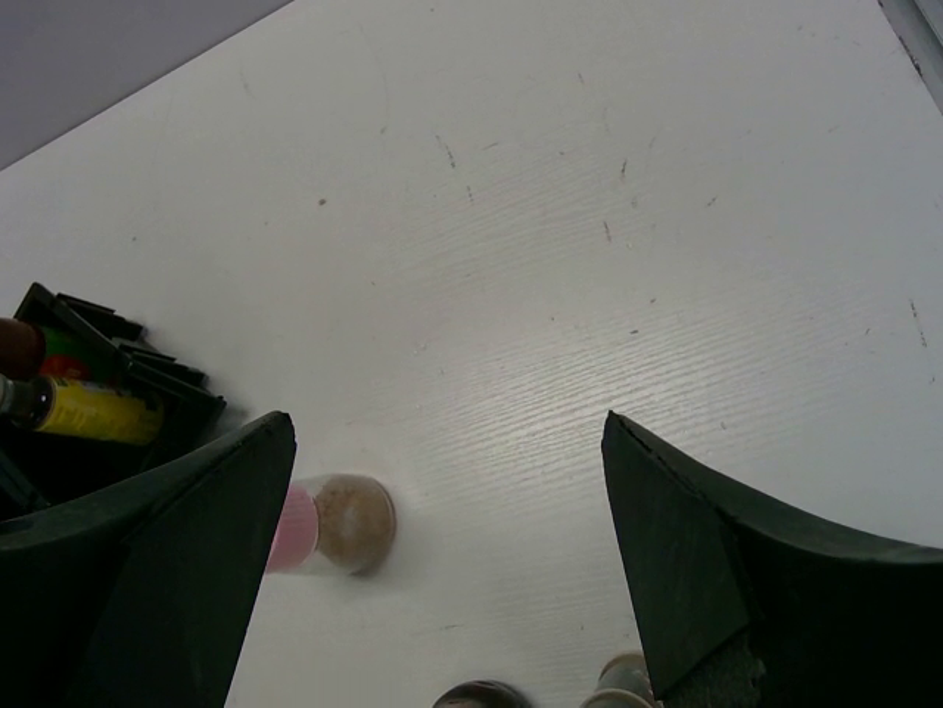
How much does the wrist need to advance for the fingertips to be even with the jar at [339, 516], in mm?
Depth-wise, along the approach, the jar at [339, 516] lies in front of the fingers by 59 mm.
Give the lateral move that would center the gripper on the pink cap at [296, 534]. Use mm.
Laterally, the pink cap at [296, 534] lies away from the gripper tips by 84 mm left.
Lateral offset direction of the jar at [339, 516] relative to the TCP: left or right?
The lateral correction needed for the jar at [339, 516] is to the left.
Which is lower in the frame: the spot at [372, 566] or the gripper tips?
The spot at [372, 566] is lower in the frame.
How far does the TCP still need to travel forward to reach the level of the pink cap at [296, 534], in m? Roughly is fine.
Looking down the gripper's axis, the fingertips are behind the pink cap at [296, 534] by 0.04 m.
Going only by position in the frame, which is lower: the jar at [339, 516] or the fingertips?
The jar at [339, 516] is lower in the frame.
